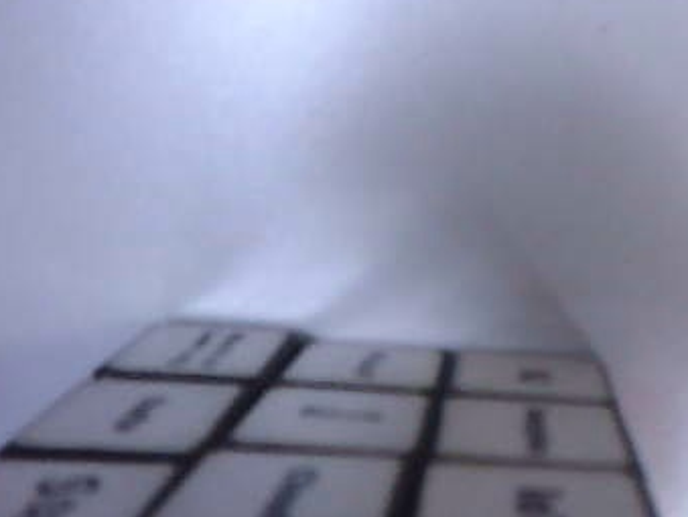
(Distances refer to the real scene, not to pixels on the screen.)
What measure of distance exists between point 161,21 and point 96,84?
1.1 cm

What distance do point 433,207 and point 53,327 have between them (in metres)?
0.052

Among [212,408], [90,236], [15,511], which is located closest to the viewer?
[15,511]

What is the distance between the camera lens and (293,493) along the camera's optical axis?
7.6 cm

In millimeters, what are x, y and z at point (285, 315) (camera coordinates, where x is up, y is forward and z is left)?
(-7, 117, 7)

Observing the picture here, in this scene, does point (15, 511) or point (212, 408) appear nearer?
point (15, 511)

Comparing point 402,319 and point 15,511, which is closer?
point 15,511

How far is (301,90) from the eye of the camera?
11.1 centimetres

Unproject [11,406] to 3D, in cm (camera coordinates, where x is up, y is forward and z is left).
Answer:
(-2.0, 12.6, 4.4)

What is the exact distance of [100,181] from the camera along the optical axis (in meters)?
0.117

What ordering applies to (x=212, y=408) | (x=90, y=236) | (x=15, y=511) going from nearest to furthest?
(x=15, y=511)
(x=212, y=408)
(x=90, y=236)

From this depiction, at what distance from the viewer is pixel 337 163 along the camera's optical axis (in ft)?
0.367

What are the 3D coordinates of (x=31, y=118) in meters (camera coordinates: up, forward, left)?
(0.017, 0.117, 0.038)

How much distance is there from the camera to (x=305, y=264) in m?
0.115

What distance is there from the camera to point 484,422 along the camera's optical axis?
0.300 ft

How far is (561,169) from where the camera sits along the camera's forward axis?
0.353ft

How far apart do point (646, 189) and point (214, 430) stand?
56 millimetres

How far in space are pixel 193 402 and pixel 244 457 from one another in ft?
0.052

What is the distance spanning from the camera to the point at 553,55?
10.5 cm

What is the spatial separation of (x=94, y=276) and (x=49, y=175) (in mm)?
13

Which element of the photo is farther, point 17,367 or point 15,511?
point 17,367

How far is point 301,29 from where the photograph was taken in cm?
11.0
